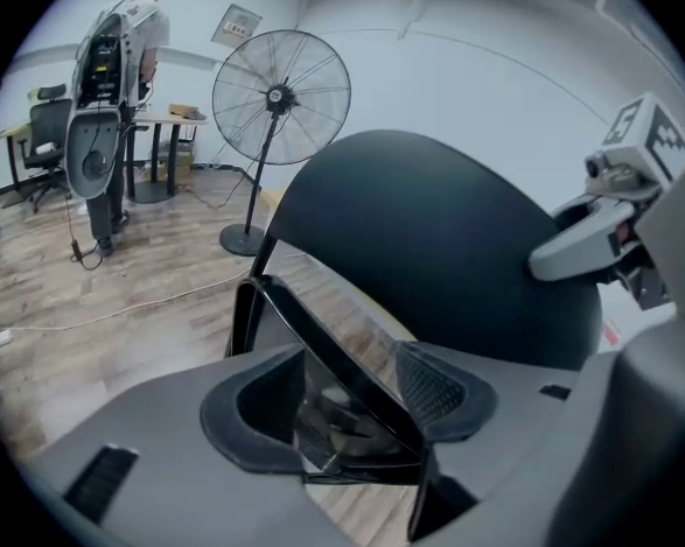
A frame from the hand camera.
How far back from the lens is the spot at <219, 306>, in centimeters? 87.3 centimeters.
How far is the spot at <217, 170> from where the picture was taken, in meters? 2.093 meters.
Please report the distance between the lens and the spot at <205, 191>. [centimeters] 158.8 centimeters.
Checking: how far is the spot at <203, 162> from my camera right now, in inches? 75.3 inches.
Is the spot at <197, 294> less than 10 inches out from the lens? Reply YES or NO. NO.
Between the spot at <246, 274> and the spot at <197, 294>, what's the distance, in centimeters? 33.9 centimeters.
